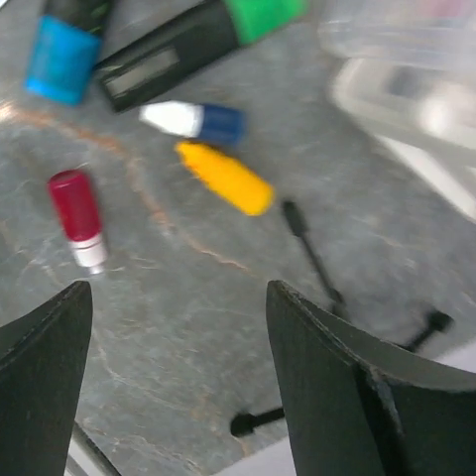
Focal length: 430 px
If I tell you to grab whichever is farther right in the image, which do you take, the blue marker located at (x=72, y=22) or the yellow cap located at (x=221, y=173)? The yellow cap.
Which image half, right or left, should the arm drop a lid in so it shares a side with the blue marker located at (x=72, y=22)? Left.
If you cropped rows off the top of the photo one at a time, which of the blue marker located at (x=72, y=22) or the yellow cap located at (x=221, y=173) would disappear first? The blue marker.
Turn the image a quarter turn counterclockwise. Which of the yellow cap located at (x=221, y=173) or the blue marker located at (x=72, y=22) would then be further right? The yellow cap.
